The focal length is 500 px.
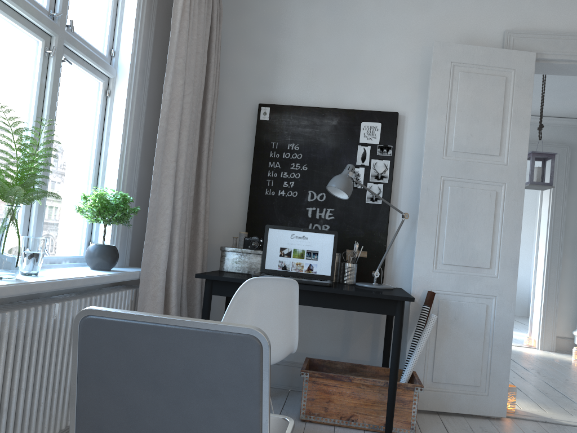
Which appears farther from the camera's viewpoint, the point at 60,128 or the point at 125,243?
the point at 125,243

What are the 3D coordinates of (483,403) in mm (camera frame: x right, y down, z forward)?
(1220, 1114, 3123)

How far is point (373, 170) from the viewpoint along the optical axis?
3.32 meters

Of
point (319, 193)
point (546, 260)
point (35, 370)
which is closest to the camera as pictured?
point (35, 370)

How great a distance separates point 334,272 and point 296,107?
1.15 m

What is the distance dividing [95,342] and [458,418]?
8.79 ft

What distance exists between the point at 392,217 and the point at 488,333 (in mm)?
942

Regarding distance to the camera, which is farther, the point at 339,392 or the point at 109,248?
the point at 339,392

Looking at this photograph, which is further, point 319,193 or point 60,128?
point 319,193

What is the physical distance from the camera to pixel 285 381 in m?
3.36

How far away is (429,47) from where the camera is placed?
3366mm

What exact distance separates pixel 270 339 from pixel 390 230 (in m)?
1.47

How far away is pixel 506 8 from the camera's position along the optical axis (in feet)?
10.9

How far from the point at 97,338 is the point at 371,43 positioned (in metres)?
2.96

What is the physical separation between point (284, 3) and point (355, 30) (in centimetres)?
54

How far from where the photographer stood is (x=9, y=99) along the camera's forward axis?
6.43 feet

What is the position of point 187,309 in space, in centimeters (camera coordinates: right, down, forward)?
(-64, 53, 316)

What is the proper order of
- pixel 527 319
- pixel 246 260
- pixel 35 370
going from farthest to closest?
pixel 527 319 > pixel 246 260 > pixel 35 370

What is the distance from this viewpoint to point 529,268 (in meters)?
9.87

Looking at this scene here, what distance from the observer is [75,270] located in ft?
7.41

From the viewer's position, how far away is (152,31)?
2845 millimetres

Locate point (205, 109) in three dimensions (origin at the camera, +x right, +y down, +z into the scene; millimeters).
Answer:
(-531, -749, 3211)

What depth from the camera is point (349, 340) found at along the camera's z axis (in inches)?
131
